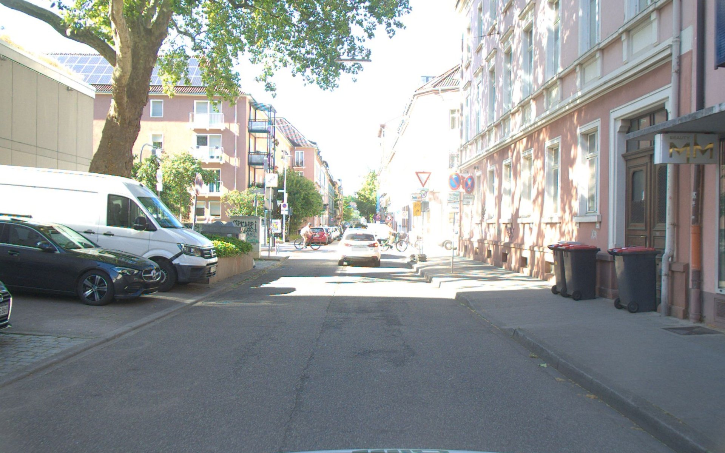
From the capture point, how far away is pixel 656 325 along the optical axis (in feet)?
29.1

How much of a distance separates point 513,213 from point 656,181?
947 cm

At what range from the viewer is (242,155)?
174 ft

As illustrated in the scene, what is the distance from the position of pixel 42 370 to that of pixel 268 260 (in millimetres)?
21588

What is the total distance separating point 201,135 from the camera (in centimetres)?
5325

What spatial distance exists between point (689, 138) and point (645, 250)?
2.38 meters

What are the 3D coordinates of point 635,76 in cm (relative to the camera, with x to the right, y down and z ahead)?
(499, -262, 1140)

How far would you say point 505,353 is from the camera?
786 centimetres

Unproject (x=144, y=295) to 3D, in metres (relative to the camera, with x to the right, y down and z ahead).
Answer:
(-4.48, 1.39, 12.23)

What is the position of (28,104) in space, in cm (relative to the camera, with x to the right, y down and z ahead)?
(-1265, -421, 2268)

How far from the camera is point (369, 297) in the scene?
14.2 meters

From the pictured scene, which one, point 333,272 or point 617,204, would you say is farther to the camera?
point 333,272

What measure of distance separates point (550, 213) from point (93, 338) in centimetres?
1220

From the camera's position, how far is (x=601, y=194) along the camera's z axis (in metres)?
13.7

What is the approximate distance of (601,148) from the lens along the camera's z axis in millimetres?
13780

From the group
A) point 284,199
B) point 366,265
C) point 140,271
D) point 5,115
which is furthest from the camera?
point 284,199

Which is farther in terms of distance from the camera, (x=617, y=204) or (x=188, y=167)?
(x=188, y=167)

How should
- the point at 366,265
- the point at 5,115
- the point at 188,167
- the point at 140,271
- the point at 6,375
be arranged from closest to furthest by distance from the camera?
the point at 6,375
the point at 140,271
the point at 5,115
the point at 366,265
the point at 188,167

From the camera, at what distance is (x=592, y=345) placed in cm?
766

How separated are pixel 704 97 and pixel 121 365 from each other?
28.8ft

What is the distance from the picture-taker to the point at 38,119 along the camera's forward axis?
924 inches

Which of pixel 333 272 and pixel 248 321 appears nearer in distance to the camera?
pixel 248 321

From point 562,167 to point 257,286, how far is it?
866 cm
